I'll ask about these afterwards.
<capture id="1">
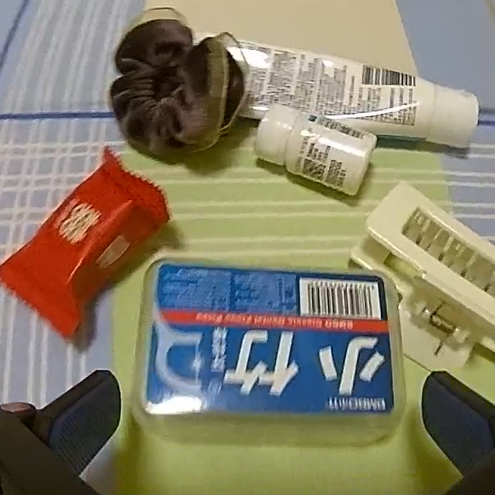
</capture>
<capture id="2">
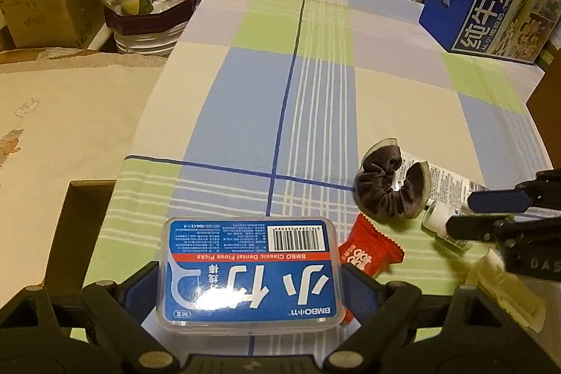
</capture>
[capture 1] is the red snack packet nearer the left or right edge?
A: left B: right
A
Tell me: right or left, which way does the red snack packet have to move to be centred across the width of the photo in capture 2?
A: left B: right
A
